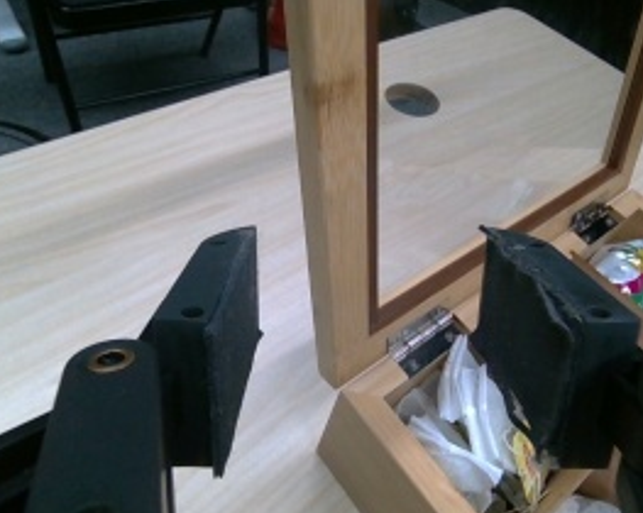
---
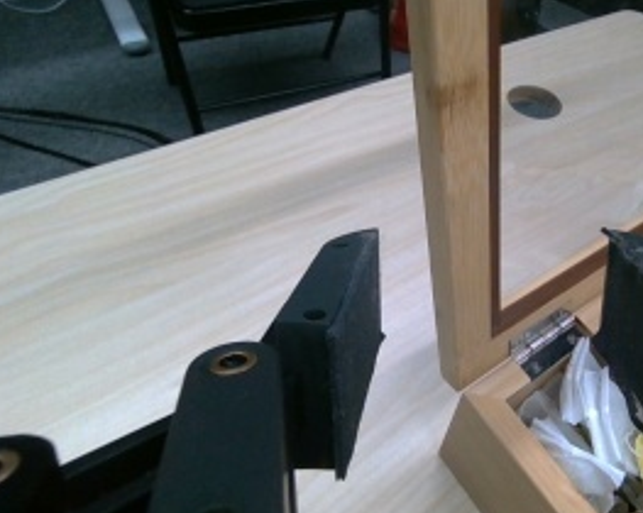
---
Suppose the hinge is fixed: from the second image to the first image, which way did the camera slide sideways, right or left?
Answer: Right.
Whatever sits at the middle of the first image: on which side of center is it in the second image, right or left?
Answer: Right.
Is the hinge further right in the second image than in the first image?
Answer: Yes.
